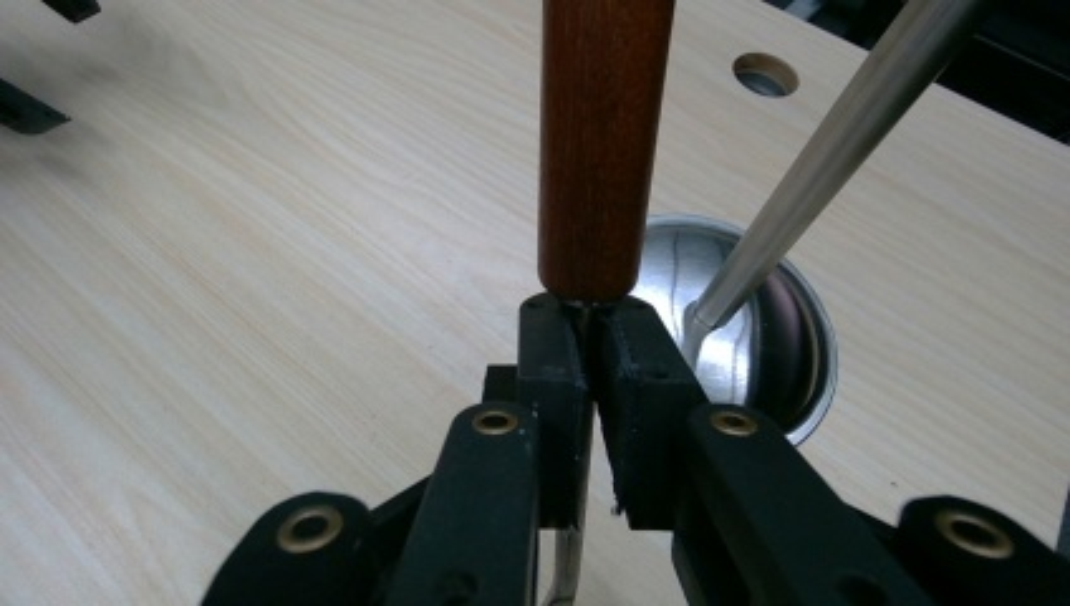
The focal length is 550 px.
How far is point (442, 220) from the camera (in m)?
0.315
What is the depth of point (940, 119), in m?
0.389
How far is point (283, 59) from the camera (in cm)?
37.2
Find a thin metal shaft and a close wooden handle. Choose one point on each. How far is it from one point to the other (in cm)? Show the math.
Thin metal shaft: pixel (934, 26), depth ≈ 13.8 cm
Close wooden handle: pixel (604, 34), depth ≈ 7.0 cm
Difference in the image plane ≈ 9.9 cm
Depth difference = 13.8 − 7.0 = 6.8 cm
Total distance = √(difference in the image plane² + depth difference²) = √(9.9² + 6.8²) = 12.0 cm
